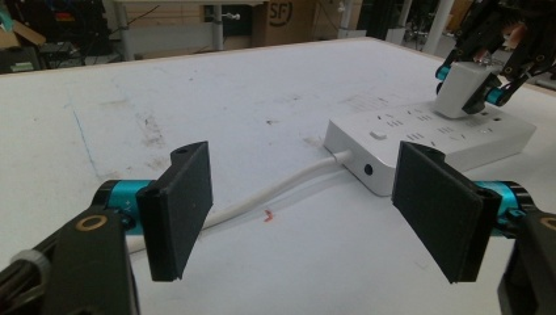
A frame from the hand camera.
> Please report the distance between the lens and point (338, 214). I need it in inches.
8.2 in
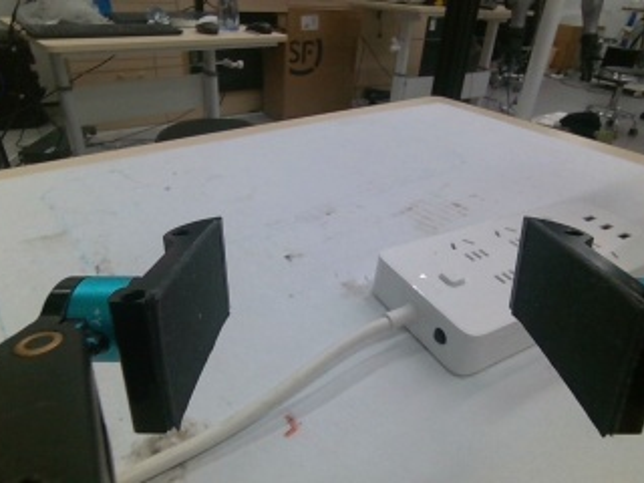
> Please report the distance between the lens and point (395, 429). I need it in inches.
7.9 in
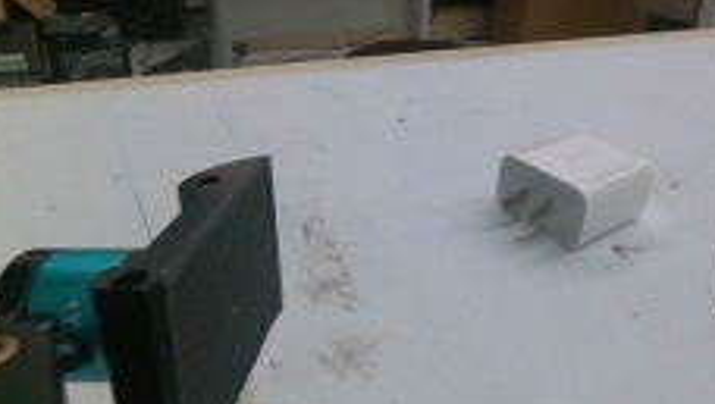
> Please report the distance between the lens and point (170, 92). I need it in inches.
16.2 in
